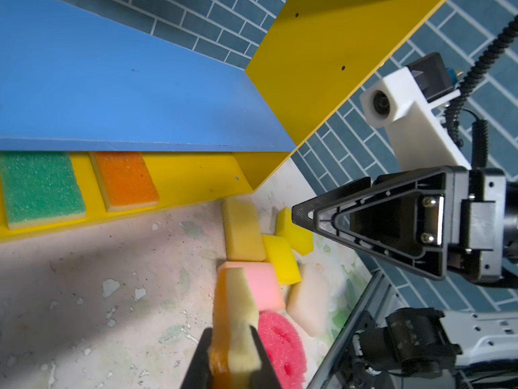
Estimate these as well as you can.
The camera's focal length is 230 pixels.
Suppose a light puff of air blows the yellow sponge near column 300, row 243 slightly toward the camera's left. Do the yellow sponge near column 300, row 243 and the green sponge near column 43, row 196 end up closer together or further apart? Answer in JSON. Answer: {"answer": "closer together"}
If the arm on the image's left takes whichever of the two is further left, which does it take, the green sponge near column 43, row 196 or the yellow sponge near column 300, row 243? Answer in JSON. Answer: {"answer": "the green sponge"}
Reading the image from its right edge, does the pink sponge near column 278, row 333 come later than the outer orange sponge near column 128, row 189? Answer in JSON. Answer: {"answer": "no"}
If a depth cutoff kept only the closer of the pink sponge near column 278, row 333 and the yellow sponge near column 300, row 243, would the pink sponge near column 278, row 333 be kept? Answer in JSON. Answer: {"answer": "yes"}
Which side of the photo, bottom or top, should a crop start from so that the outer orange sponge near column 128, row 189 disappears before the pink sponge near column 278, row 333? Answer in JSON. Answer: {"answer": "top"}
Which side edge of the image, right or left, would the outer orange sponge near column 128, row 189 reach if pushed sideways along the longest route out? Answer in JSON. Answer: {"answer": "right"}
